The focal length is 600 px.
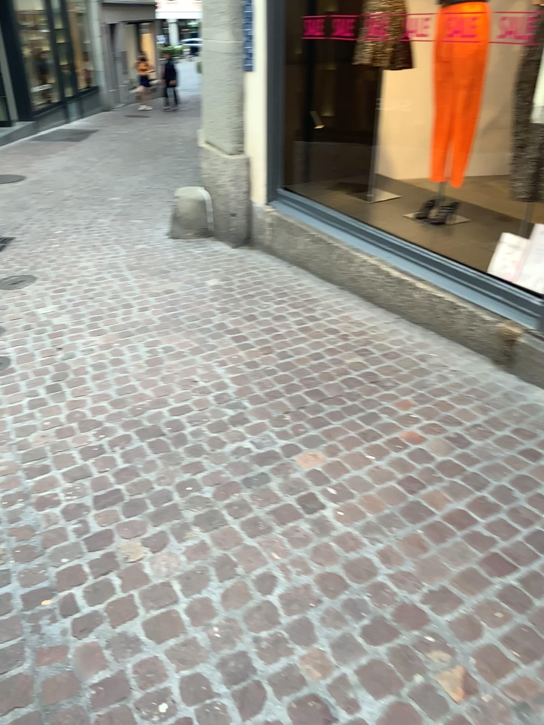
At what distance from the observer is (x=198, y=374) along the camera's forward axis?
10.0ft

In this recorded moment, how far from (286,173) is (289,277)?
0.96 m

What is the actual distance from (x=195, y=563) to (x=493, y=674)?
901 millimetres

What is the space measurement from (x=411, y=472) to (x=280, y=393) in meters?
0.80

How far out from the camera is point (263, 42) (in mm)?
4215

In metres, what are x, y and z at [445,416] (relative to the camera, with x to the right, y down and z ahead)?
(0.75, 0.27, 2.60)

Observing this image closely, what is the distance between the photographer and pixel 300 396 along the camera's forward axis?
281 centimetres

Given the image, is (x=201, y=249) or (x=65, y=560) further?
(x=201, y=249)

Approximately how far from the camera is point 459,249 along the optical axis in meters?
3.46

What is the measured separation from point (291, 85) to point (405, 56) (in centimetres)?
88

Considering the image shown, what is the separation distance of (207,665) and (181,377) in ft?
5.39

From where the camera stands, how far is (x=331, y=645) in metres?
1.62

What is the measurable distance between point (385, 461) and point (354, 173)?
3.16 m

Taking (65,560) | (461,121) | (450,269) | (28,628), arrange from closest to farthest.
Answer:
(28,628) < (65,560) < (450,269) < (461,121)

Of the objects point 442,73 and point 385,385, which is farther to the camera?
point 442,73

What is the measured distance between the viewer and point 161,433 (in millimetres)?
2588

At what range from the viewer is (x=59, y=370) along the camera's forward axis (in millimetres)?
3158

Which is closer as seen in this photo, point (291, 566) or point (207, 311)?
point (291, 566)

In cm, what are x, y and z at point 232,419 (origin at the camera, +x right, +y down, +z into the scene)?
(-17, 29, 267)

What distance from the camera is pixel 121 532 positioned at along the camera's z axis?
6.72ft

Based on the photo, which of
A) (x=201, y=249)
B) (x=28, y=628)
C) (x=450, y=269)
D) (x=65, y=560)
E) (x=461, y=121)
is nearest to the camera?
(x=28, y=628)

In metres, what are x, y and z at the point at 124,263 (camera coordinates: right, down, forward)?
(-1.13, -0.71, 4.66)

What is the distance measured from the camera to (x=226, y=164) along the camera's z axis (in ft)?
15.9
